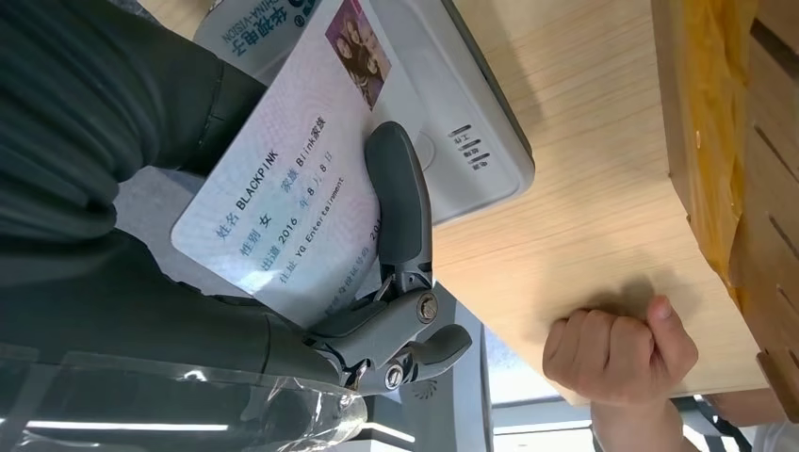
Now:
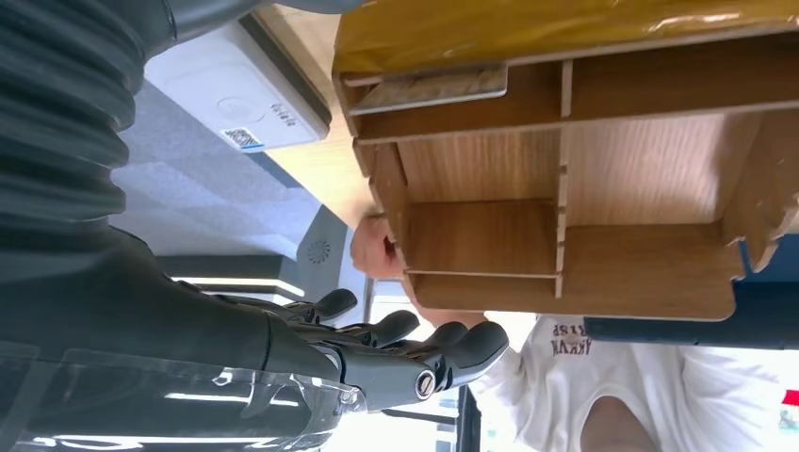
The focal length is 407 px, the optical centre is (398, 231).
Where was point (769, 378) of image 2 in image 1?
out of view
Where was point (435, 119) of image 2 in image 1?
out of view
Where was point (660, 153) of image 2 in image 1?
out of view
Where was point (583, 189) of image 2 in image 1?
out of view
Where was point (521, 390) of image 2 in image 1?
out of view
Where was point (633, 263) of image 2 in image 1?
out of view
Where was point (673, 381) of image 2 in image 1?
out of view
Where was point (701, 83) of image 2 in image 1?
out of view
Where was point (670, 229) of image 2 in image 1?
out of view
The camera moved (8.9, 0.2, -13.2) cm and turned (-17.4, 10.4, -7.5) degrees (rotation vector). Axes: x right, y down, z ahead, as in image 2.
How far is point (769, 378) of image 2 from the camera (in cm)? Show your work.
Match in image 1: out of view, so can't triangulate
Depth ~ 54.5 cm
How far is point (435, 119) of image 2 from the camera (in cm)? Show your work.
Match in image 1: out of view, so can't triangulate
Depth ~ 20.2 cm
